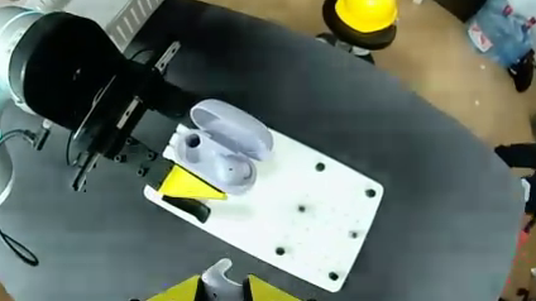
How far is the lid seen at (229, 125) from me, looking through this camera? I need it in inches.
About 5.4 inches.
